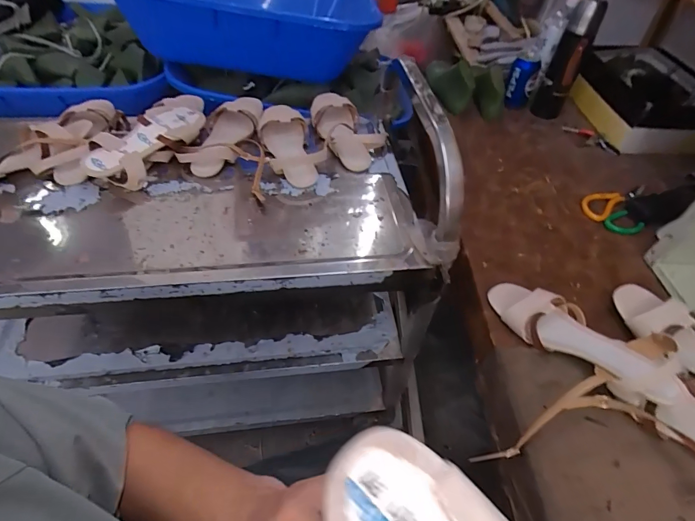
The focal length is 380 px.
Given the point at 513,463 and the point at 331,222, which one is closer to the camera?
the point at 513,463

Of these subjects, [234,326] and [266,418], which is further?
[266,418]

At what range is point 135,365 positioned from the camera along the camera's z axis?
71.2cm

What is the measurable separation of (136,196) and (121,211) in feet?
0.115

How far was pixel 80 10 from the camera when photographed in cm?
117.9

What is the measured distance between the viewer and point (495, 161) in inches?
31.87

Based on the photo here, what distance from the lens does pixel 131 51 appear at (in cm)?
105.2

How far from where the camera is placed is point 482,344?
536 mm

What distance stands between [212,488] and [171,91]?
863 mm

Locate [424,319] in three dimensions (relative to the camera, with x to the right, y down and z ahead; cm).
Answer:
(13.0, 10.0, 63.9)

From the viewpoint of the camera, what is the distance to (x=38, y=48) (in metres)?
0.999

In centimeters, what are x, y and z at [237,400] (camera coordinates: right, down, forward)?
(-27.2, 34.4, 93.1)

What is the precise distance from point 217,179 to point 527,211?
568mm

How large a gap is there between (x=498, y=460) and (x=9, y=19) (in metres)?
1.513

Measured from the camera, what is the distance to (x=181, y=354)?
73.1cm

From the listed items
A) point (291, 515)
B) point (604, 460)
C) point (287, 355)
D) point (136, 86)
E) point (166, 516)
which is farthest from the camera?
point (136, 86)

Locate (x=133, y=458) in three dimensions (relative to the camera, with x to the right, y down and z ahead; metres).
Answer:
(-0.191, 0.177, 0.338)

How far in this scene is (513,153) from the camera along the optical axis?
83.0cm

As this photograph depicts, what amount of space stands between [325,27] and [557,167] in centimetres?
58.3

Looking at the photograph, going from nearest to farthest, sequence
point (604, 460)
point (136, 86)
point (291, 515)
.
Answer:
point (291, 515), point (604, 460), point (136, 86)

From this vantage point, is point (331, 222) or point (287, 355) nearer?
point (331, 222)

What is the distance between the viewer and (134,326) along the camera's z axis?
2.557 feet

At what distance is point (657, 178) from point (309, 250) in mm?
750
